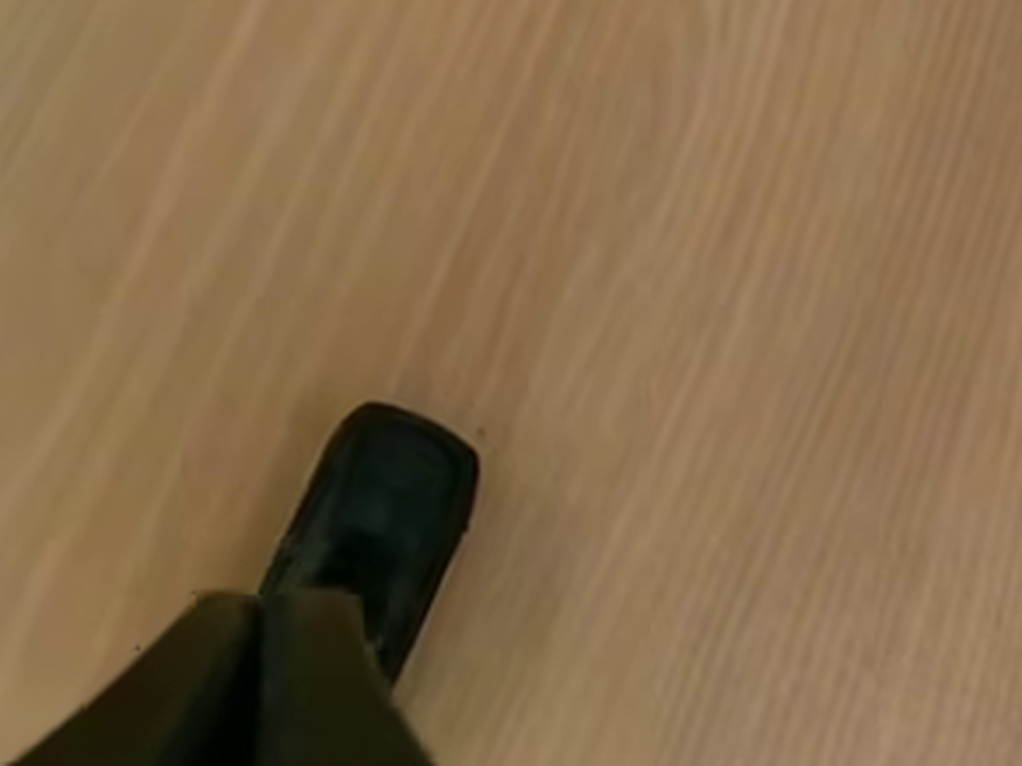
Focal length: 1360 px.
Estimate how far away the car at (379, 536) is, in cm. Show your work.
True span: about 3.4 cm
Edges: (303, 500), (445, 567)
Span in the image = sqrt((445 - 303)^2 + (567 - 500)^2) = 157 px
Depth = focal length * true span / span in the image = 1360 * 3.4 / 157 = 29.5 cm
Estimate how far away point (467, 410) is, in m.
0.324
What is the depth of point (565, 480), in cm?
32.2
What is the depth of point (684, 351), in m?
0.341
